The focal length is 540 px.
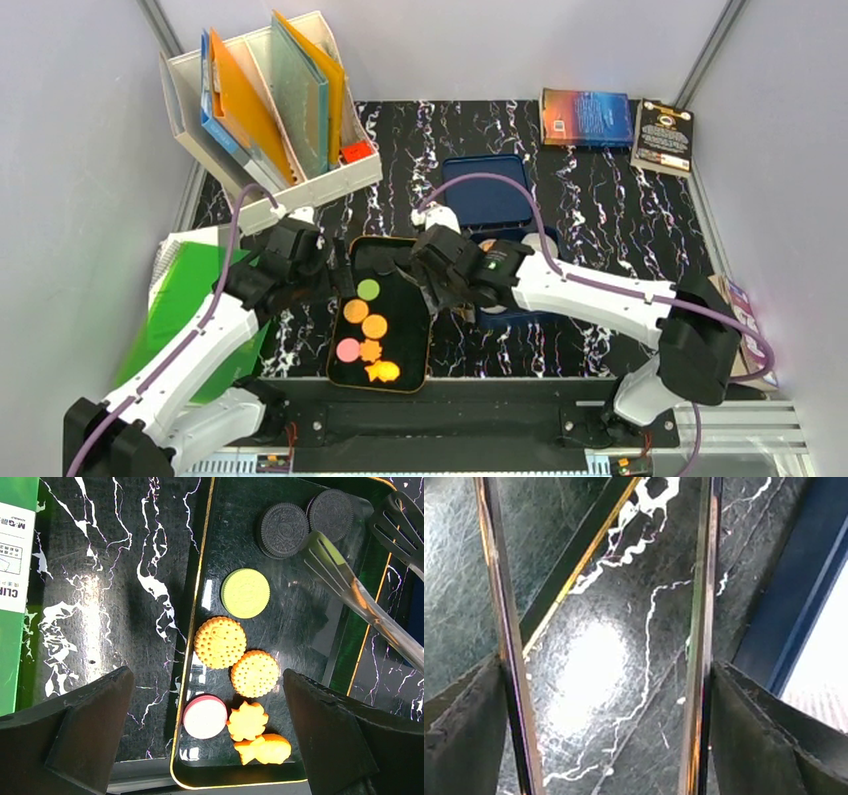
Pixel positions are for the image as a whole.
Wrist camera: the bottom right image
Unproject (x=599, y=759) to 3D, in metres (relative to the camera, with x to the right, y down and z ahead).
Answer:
(-0.019, 0.062, 0.275)

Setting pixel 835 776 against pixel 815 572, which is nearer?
pixel 835 776

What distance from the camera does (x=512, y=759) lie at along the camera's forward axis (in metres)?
0.275

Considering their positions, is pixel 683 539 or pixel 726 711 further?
pixel 683 539

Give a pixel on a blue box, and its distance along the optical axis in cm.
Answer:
[829,513], 20.4 cm

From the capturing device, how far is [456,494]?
231 millimetres

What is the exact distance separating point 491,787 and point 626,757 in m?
0.153

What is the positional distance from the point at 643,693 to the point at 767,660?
7.1cm

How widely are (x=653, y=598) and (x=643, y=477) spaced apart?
0.055 metres

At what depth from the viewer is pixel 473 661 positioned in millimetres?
255

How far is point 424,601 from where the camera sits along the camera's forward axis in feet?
0.808

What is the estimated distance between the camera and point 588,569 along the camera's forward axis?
0.245 m

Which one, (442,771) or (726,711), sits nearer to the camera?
(442,771)

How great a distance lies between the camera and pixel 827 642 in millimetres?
239

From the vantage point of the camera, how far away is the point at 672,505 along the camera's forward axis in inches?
9.30

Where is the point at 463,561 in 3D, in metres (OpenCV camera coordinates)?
(-0.079, -0.034, 0.241)

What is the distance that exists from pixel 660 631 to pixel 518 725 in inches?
4.83

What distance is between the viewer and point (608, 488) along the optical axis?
0.231m
